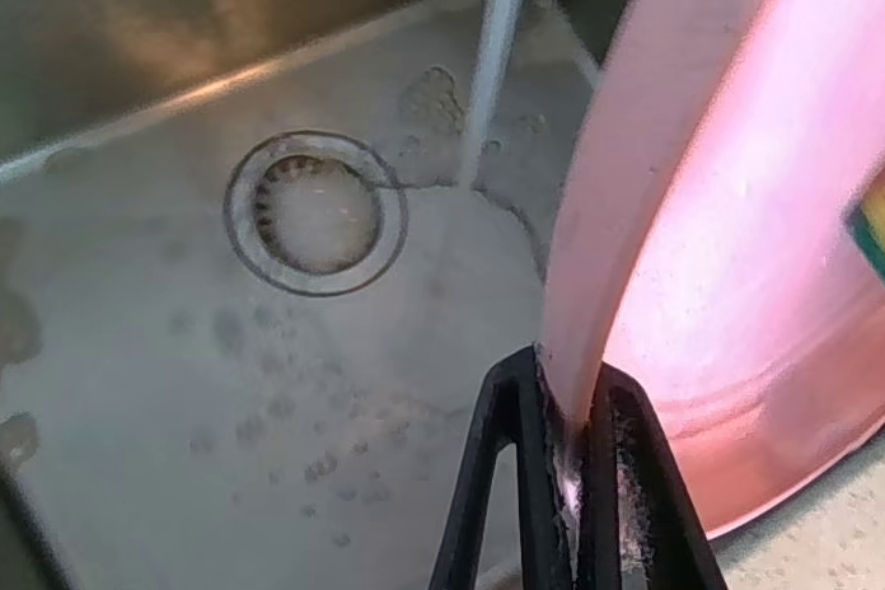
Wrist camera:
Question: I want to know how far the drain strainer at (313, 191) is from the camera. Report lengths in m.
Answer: about 0.551 m

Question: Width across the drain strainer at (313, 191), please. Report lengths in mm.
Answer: about 117 mm

